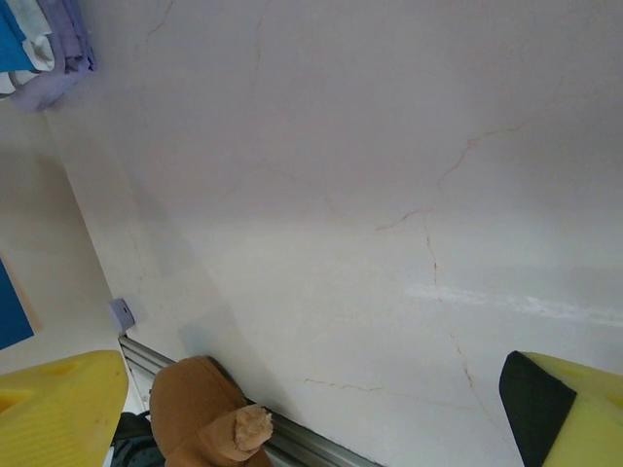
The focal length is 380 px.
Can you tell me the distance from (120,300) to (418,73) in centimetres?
64.6

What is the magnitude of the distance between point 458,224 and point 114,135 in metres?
0.438

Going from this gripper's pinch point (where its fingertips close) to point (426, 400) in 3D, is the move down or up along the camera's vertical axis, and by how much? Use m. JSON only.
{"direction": "down", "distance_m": 0.085}

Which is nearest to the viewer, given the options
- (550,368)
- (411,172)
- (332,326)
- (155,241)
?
(550,368)

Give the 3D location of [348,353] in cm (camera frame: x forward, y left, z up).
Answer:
(31.1, -3.2, -9.8)

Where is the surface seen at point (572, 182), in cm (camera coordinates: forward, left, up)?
(17.0, -11.8, 2.3)

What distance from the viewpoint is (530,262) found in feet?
0.633

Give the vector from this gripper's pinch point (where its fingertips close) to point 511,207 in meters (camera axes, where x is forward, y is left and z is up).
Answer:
(0.097, -0.100, 0.047)

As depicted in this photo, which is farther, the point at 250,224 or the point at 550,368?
the point at 250,224

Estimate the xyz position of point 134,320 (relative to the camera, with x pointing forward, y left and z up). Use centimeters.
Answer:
(67.1, 30.8, -15.3)

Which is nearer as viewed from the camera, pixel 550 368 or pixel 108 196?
pixel 550 368

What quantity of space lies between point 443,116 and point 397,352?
165mm

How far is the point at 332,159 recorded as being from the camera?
0.256 m

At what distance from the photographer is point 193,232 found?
419 mm

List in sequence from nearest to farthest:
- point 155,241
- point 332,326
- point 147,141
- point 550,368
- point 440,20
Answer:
point 550,368
point 440,20
point 332,326
point 147,141
point 155,241

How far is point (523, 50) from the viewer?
0.544ft

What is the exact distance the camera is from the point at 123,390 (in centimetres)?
9.4

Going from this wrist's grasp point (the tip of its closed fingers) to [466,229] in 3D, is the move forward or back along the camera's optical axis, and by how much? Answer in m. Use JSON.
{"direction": "forward", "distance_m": 0.116}

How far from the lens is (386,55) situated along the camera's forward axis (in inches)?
8.20

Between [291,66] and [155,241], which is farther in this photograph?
[155,241]

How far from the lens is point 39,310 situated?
68.2cm

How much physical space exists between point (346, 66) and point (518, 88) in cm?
9.7

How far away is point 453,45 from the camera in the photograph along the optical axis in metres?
0.184

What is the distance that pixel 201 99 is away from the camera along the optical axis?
0.331 meters

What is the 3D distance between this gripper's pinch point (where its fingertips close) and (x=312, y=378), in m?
0.283

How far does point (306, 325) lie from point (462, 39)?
245 mm

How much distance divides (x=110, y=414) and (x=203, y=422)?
370mm
